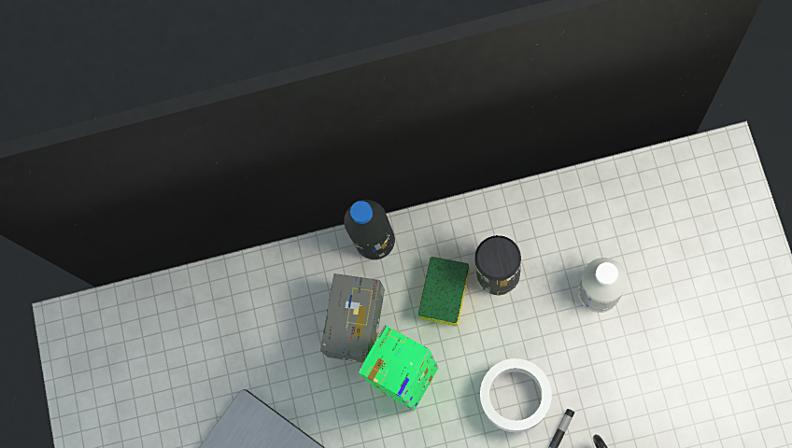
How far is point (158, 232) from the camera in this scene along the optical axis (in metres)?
1.969

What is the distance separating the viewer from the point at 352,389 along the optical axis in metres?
1.739

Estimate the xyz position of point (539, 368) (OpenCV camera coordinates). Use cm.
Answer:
(20.8, 20.9, 167.3)

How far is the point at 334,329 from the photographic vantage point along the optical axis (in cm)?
168.8

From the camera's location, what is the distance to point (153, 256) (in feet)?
6.875

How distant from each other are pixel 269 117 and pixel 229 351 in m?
0.397

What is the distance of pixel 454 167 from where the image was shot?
2010 mm

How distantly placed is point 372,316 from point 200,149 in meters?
0.346

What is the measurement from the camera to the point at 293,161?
1782 mm

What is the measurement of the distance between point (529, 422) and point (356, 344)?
27.2 centimetres

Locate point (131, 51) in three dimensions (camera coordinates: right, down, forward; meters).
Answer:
(-0.611, -0.397, 2.664)

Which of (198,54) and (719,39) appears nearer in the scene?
(719,39)

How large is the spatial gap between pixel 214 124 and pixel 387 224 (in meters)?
0.291

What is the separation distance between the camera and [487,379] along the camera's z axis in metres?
1.676

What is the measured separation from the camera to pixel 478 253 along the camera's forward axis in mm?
1647

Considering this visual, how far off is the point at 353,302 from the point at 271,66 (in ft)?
3.492

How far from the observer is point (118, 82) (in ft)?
8.688

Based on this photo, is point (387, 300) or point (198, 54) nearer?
point (387, 300)

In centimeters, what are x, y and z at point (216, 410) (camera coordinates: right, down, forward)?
(-27.3, 28.2, 175.1)

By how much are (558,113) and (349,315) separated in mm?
485
